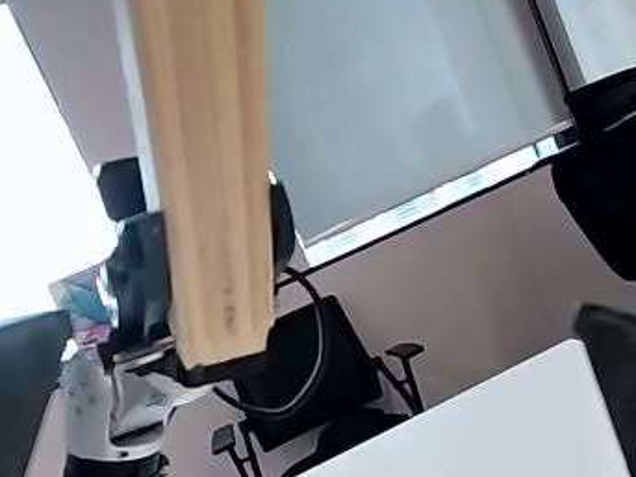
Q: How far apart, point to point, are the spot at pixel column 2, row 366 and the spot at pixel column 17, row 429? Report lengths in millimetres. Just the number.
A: 10
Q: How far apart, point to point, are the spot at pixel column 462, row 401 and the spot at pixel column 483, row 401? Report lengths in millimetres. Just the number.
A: 36
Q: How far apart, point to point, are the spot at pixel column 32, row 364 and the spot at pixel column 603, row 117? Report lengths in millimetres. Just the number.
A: 1560
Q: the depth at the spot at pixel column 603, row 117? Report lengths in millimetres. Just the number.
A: 1423
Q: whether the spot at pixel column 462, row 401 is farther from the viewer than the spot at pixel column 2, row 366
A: Yes.
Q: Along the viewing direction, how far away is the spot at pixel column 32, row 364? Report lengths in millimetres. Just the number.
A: 77
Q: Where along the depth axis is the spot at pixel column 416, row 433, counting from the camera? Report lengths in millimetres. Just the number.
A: 798
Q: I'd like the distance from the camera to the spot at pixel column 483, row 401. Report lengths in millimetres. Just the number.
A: 810
